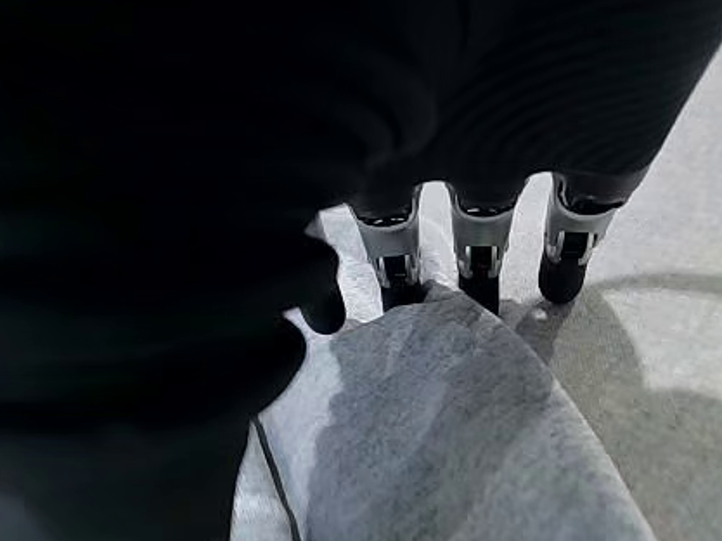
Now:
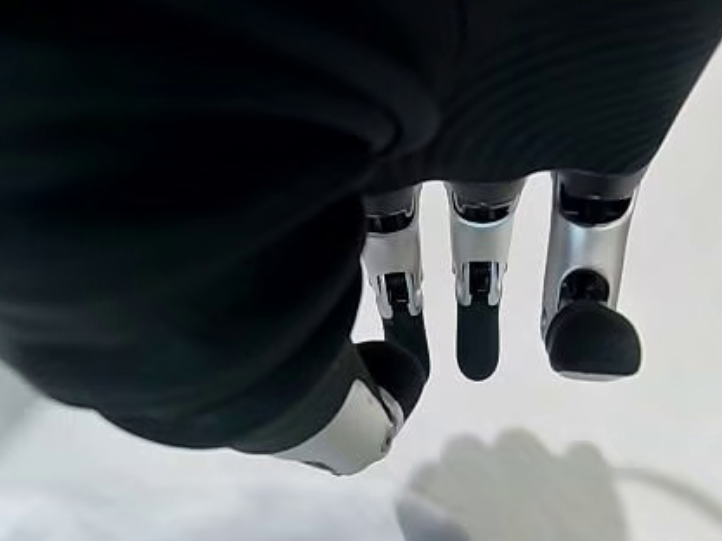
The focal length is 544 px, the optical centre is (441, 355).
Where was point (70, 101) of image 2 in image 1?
on the gripper
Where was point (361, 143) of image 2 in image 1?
on the gripper
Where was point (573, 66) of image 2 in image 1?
on the gripper
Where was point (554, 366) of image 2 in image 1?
moved
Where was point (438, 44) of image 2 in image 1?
on the gripper
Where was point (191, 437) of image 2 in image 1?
on the gripper
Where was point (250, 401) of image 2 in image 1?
on the gripper
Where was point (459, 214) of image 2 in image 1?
on the gripper
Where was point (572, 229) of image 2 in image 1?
moved
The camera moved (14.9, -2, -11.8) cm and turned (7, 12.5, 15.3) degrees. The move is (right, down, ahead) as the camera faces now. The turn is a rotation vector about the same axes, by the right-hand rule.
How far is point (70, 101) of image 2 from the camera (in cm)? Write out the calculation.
Same point in image 1: it moves with the camera, so can't triangulate
Estimated depth ≈ 4.0 cm
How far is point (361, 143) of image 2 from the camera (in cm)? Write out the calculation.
Same point in image 1: it moves with the camera, so can't triangulate
Estimated depth ≈ 5.9 cm
